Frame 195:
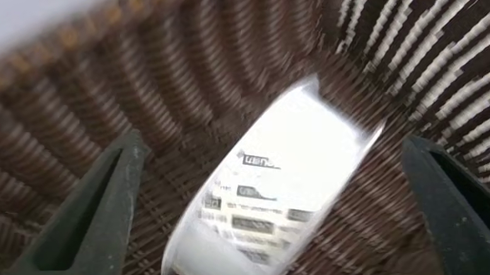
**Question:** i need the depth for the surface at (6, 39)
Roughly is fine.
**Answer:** about 6 inches

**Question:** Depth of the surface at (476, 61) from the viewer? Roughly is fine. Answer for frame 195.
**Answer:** about 8 inches

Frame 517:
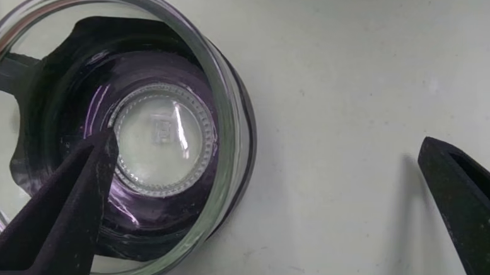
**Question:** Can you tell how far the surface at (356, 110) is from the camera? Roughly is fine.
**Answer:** about 6 inches

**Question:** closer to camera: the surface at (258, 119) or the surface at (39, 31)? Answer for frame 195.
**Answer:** the surface at (39, 31)

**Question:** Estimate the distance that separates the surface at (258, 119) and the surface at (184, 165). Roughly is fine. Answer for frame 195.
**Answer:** about 2 inches

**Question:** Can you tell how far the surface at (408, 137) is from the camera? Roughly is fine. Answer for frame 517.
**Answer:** about 5 inches

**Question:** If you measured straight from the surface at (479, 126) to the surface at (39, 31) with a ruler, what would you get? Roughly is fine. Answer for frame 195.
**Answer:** about 9 inches

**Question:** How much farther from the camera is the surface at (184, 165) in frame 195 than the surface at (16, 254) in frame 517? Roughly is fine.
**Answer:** 7 inches

